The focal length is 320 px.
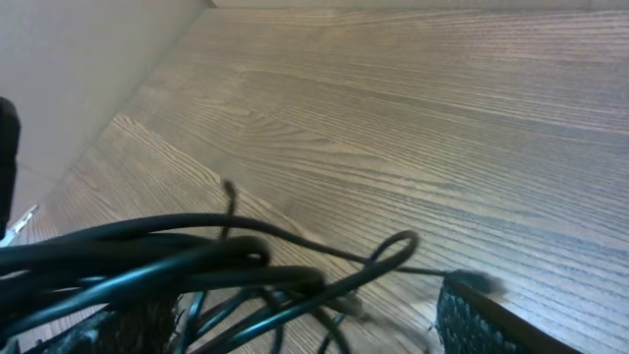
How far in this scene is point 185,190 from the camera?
539 mm

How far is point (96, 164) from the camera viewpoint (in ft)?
2.43

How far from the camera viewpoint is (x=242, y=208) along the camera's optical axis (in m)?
0.46

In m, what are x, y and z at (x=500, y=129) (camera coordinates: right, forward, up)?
(0.202, 0.339, 0.050)

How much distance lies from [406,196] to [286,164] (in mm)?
180

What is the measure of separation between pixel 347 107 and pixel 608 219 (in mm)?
307

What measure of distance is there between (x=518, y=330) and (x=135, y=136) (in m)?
0.80

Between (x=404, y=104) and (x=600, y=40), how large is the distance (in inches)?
8.21

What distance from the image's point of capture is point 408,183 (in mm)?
358

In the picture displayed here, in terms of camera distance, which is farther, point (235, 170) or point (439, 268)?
point (235, 170)

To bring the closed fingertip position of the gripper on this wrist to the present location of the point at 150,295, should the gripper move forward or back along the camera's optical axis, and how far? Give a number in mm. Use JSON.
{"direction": "back", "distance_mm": 17}

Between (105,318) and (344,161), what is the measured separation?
36.1 cm

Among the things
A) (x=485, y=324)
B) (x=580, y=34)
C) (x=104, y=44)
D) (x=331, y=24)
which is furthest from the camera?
(x=104, y=44)

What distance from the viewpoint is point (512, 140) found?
1.074ft

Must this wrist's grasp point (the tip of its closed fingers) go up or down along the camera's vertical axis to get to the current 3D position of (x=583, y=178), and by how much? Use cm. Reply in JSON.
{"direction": "up", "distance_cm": 3.2}

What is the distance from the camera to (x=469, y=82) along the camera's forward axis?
0.39 m

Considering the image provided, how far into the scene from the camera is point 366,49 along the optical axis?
1.644 feet

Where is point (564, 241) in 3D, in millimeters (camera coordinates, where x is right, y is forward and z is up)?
(213, 266, -55)

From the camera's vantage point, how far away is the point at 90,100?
790 mm

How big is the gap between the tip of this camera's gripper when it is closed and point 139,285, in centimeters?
4.6

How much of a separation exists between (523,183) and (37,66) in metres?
0.93

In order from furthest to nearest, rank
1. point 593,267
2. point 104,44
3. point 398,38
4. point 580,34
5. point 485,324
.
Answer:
point 104,44 → point 398,38 → point 580,34 → point 593,267 → point 485,324

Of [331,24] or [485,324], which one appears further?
[331,24]

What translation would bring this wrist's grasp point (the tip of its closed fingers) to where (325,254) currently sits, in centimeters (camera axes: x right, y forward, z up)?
(1.6, 26.7, -5.4)

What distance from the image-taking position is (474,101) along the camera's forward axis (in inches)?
14.54

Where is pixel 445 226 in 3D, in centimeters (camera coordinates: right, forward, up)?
(13.4, 31.7, -5.1)

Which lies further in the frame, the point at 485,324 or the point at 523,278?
the point at 523,278
